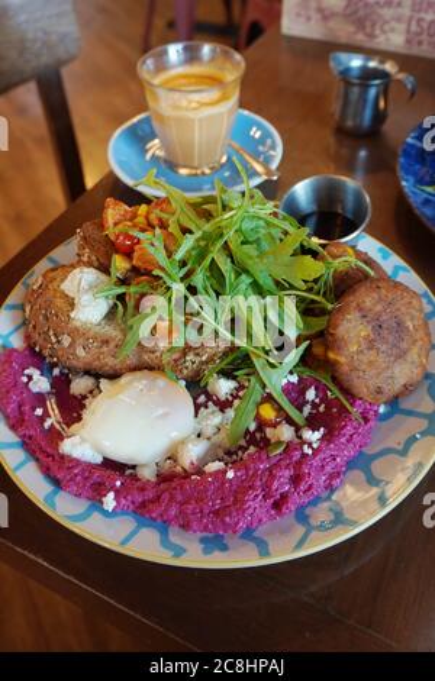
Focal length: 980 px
Query: Give the true size of the latte glass at (193, 100) along its longest axis. In centimeters, please. Leave out the unit.
Result: 9.9
Query: Give the true size of the blue saucer at (196, 184) along its longest axis. In centimeters, please. Leave out the unit.
Result: 13.4
Query: need width of the veggie schnitzel patty at (379, 339)
In centimeters, please. Leave out the unit.
Result: 7.3
Query: Not the length, the width: how wide is the latte glass at (193, 100), in centimeters? Leave out the unit.
Result: 6.8
Query: Which has the larger depth value, the poached egg or the latte glass at (193, 100)?
Result: latte glass
Query: Seen from the camera, which is farther off, the veggie schnitzel patty at (379, 339) or the small metal bowl?
Result: small metal bowl
Query: What's the distance between the blue saucer at (196, 184) and the veggie schnitzel patty at (379, 339), in centimeters? Leave out the unit.
Result: 23.2
Query: How much is the width of the poached egg, in centimeters? Leave out the unit.
Result: 7.1
